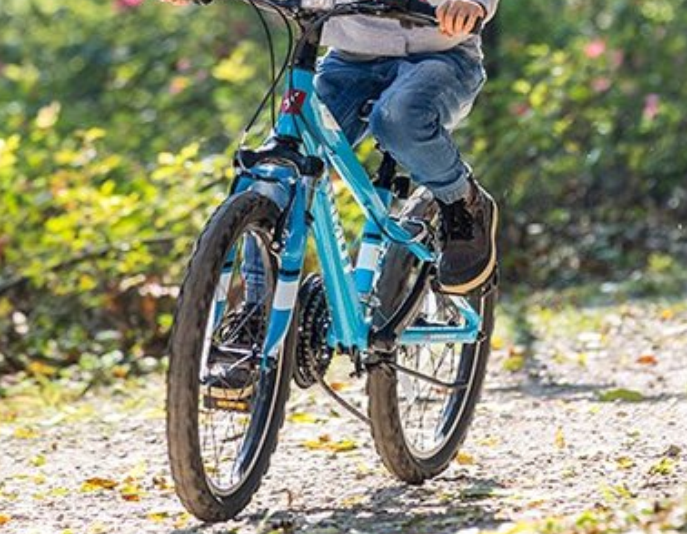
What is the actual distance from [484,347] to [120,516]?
144cm

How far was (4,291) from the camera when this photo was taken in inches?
682

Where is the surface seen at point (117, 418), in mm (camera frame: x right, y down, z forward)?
(-713, 478, 15295)

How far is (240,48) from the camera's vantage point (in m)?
22.0

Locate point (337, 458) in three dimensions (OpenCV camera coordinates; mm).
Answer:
(-18, 534, 13506)

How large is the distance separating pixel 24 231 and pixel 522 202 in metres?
3.47

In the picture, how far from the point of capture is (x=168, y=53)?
2388 centimetres

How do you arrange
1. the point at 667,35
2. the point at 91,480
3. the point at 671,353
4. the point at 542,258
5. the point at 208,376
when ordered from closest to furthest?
the point at 208,376 < the point at 91,480 < the point at 671,353 < the point at 542,258 < the point at 667,35

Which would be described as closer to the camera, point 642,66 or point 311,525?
point 311,525

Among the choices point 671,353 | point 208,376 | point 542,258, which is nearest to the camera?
point 208,376

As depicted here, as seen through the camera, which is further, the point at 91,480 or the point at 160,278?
the point at 160,278

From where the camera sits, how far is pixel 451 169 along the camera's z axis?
11.8 meters

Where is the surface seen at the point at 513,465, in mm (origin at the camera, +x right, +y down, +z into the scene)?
(456, 534, 13021)

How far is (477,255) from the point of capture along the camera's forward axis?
485 inches

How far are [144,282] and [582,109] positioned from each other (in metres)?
4.21

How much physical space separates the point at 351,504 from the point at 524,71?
419 inches

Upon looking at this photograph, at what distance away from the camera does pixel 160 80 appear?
77.9ft

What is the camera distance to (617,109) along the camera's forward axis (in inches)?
840

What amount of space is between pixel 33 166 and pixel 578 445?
15.6 feet

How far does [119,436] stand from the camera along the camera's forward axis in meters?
14.7

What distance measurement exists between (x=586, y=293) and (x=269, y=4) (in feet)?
27.2

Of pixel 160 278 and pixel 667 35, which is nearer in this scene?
pixel 160 278

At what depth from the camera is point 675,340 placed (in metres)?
17.2
